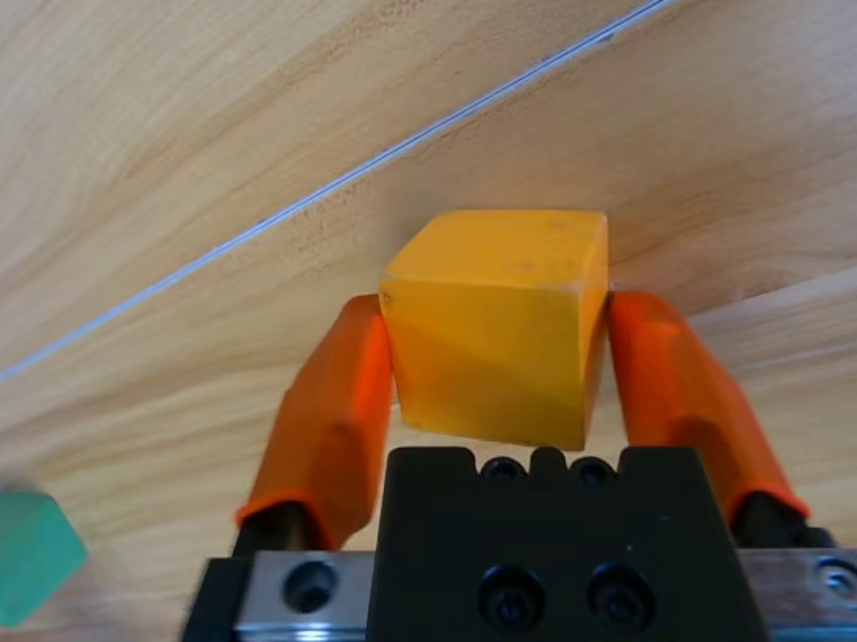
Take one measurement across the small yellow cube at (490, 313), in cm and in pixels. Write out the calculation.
Physical size: about 5.2 cm
Edge pixels: (477, 438), (502, 209)
Size in the image = sqrt((502 - 477)^2 + (438 - 209)^2) = 230 px
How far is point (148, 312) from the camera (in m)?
0.205
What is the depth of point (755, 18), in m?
0.112
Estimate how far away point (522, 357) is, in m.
0.119
